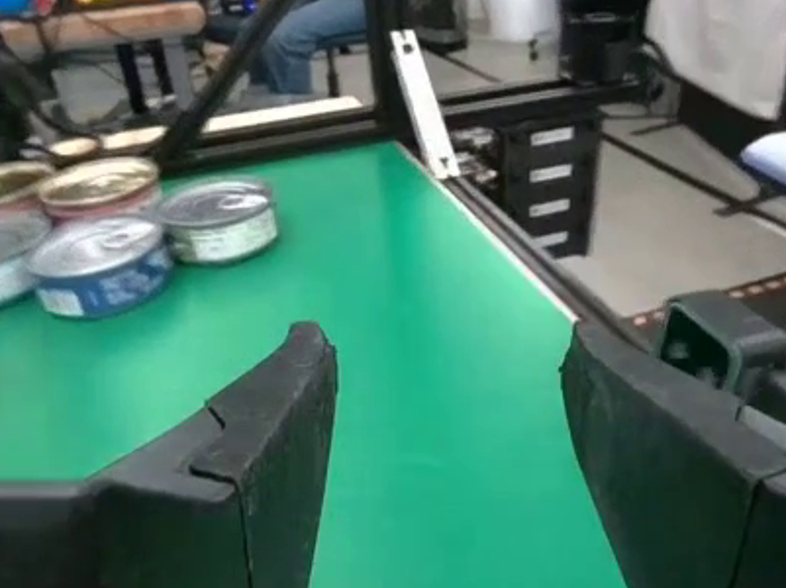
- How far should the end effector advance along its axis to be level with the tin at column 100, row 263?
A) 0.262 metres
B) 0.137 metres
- A
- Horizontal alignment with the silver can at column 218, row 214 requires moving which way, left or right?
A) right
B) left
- B
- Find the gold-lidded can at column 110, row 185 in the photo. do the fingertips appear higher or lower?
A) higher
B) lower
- B
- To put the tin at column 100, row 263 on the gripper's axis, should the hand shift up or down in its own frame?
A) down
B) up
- A
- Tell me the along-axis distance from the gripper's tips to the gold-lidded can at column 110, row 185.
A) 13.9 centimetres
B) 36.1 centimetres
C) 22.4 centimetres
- B
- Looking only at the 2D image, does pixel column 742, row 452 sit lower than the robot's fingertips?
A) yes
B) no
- A
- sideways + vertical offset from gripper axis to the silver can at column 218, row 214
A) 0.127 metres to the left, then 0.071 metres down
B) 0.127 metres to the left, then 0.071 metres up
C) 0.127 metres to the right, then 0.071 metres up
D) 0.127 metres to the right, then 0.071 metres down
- A
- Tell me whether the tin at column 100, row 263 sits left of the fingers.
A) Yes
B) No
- A
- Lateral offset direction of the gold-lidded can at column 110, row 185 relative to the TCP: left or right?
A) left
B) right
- A
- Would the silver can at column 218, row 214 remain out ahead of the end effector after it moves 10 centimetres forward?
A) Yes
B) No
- A
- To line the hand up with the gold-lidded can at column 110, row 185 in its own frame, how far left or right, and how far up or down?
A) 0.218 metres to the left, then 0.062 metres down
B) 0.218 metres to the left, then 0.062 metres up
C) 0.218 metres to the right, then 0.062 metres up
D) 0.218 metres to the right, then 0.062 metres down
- A
